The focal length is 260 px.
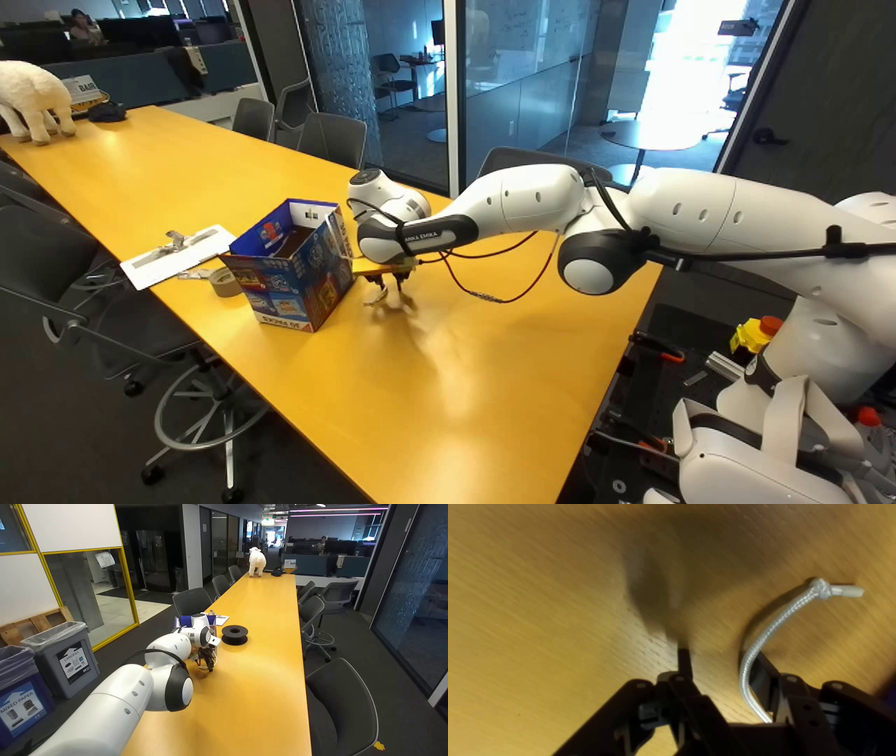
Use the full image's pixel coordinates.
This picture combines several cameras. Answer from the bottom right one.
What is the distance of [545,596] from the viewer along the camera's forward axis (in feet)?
0.51

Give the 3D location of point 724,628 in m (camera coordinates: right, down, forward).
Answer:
(0.032, -0.002, 0.162)

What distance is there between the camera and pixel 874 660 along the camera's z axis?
6.71 inches

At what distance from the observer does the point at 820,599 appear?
151mm

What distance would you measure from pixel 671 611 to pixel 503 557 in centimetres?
9.9

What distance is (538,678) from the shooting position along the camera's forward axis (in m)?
0.18

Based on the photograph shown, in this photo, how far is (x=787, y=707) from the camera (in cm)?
9.8

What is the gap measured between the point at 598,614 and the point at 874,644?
0.18 meters

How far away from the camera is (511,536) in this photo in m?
0.14

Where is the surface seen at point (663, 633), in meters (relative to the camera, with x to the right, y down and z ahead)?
(-0.006, 0.002, 0.164)

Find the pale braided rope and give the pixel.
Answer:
[744,677]

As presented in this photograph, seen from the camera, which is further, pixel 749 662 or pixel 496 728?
pixel 496 728

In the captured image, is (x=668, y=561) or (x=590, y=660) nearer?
(x=668, y=561)

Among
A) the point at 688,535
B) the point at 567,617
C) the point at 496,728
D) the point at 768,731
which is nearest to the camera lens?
the point at 768,731

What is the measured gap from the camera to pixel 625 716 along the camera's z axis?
0.10 metres

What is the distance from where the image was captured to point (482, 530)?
0.14 metres

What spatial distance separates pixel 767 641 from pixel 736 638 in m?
0.02

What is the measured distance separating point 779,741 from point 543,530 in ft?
0.48
